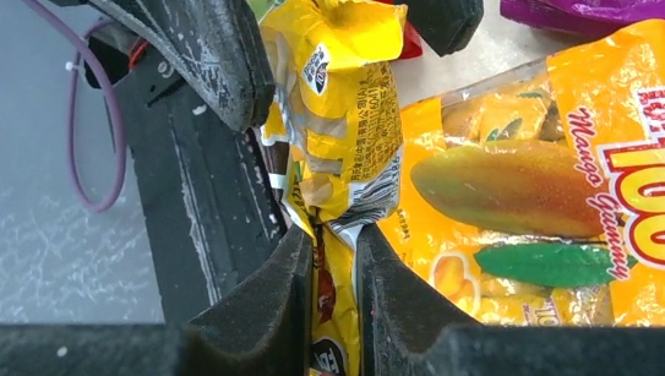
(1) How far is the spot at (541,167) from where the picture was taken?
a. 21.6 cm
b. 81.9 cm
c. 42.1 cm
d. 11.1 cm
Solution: a
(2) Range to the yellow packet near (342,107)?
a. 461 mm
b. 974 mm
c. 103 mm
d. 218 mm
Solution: c
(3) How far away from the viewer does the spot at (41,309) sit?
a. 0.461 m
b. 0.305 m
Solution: a
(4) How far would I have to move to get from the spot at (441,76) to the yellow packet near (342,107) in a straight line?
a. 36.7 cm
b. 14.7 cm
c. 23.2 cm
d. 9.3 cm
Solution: c
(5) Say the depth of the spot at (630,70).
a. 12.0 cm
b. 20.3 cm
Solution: b
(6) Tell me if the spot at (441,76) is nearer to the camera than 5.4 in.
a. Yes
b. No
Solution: b
